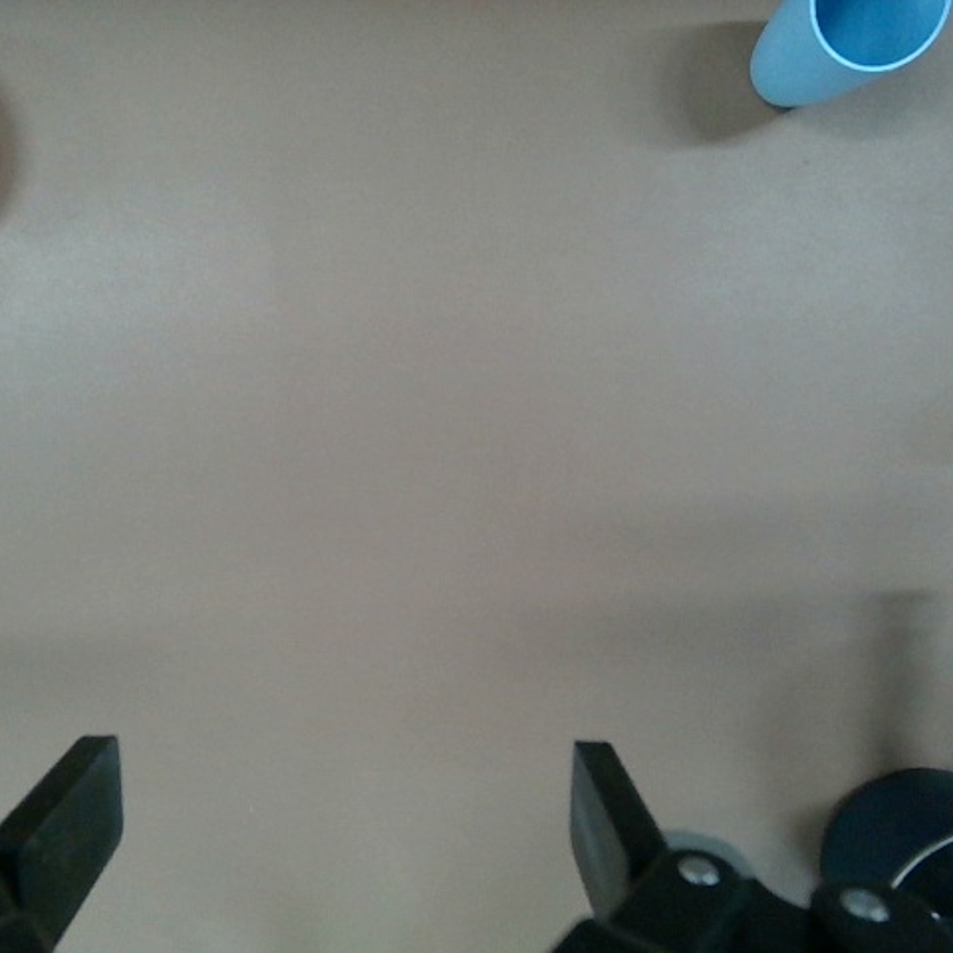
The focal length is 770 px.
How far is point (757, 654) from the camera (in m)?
0.594
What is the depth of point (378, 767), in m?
0.609
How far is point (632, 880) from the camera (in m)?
0.112
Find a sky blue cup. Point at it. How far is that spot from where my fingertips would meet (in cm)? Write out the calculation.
Where the fingertips would meet: pixel (353, 759), depth ≈ 16.4 cm
Sky blue cup: pixel (820, 48), depth ≈ 43.8 cm
Ahead = object depth - fingertip depth = 43.8 - 16.4 = 27.4 cm
Right of the fingertips ≈ 25.1 cm
Down from the fingertips ≈ -30.8 cm
Distance = √(ahead² + right² + down²) = √(27.4² + 25.1² + (-30.8)²) = 48.3 cm
